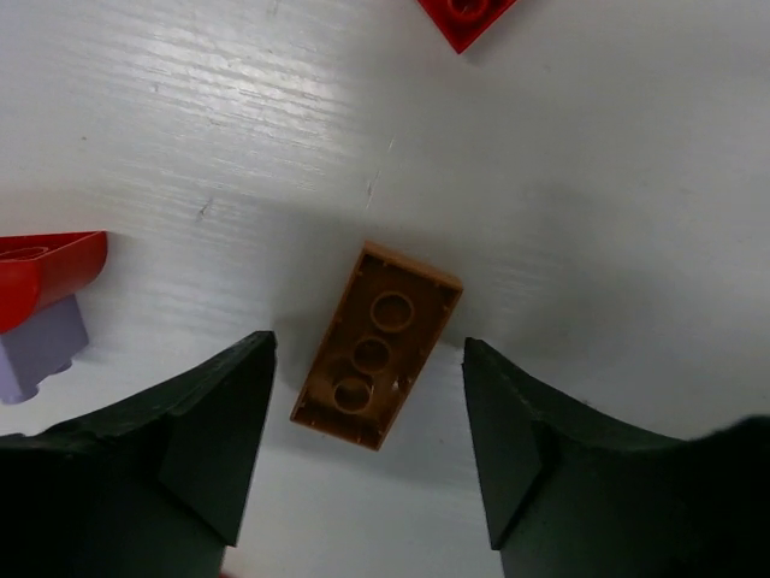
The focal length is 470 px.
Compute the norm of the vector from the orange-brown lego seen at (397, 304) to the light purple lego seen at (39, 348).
10.5 cm
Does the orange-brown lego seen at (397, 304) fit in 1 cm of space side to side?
nope
